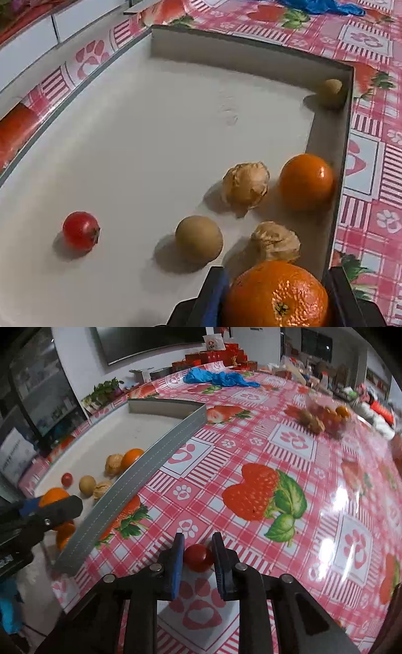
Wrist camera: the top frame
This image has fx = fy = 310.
Depth estimate for the white tray near column 133, row 153, please.
Answer:
0.233 meters
Which has more distance from the camera: the spot at pixel column 141, row 59 or the red tomato near column 81, row 230?
Answer:
the spot at pixel column 141, row 59
depth of the brown round fruit near column 198, row 240
Answer:
0.158 meters
